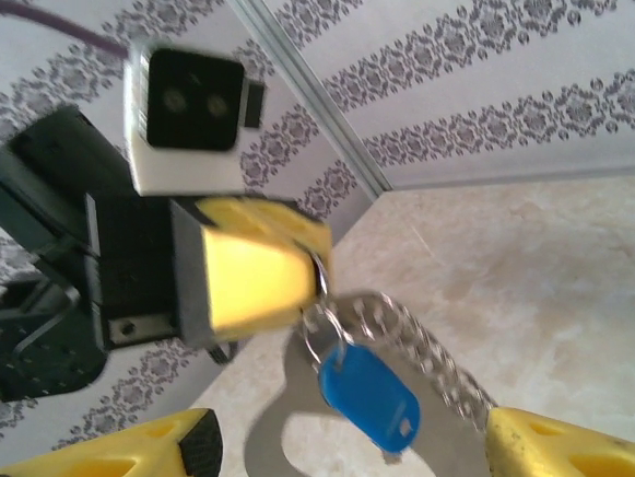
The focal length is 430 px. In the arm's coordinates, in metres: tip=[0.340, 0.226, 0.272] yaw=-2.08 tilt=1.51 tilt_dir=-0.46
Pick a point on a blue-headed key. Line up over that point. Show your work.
Blue-headed key: pixel (361, 387)
Spot straight below the gripper: below the picture
Gap right in the picture ≈ -0.010 m
Gap up in the picture ≈ 0.034 m
Picture right, in the arm's axes = (cos(yaw), sin(yaw)) = (cos(-2.08), sin(-2.08)) = (-0.487, -0.873)
Picture up, in the arm's axes = (-sin(yaw), cos(yaw)) = (0.873, -0.487)
Move = gap right * picture right + gap up * picture up = -0.010 * (-0.487, -0.873) + 0.034 * (0.873, -0.487) = (0.035, -0.008) m
Target = tip + move = (0.340, 0.226) + (0.035, -0.008) = (0.375, 0.218) m
Length of the move = sqrt(0.035^2 + (-0.008)^2) = 0.036 m
Lined up before the move (within 0.02 m)? 0.036 >= 0.02, so no
